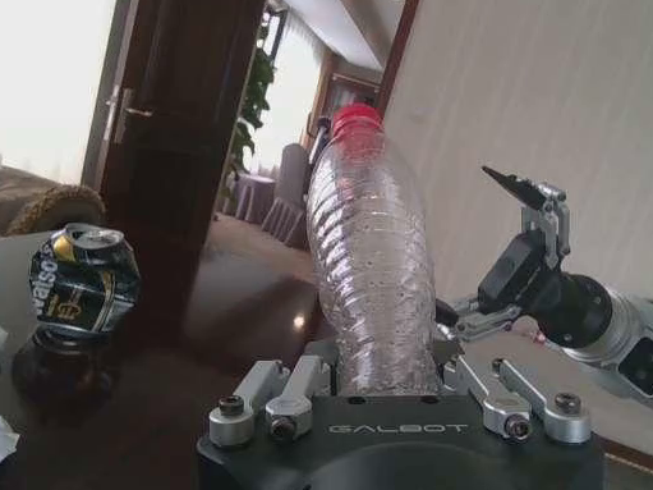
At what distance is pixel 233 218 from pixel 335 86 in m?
1.631

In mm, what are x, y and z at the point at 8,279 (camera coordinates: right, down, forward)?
(-346, 37, 567)

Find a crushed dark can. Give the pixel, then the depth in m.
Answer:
(82, 282), 0.485 m

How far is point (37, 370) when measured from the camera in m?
0.422

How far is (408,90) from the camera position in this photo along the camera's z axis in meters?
2.540

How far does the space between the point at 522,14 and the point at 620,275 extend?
1391 millimetres

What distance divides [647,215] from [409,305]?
2.722 metres

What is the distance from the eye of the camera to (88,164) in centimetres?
218.0

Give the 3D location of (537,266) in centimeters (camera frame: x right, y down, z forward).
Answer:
(16.9, 1.7, 39.4)

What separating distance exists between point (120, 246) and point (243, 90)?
2.485m

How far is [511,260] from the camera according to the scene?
0.404 metres

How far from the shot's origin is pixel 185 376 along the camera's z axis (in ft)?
1.561

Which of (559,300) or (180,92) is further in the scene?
(180,92)

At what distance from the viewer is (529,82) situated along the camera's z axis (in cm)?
241.9

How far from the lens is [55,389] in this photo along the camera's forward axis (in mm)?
404

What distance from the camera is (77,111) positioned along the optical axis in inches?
85.10

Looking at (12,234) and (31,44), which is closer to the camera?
(12,234)

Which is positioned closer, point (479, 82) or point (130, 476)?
point (130, 476)
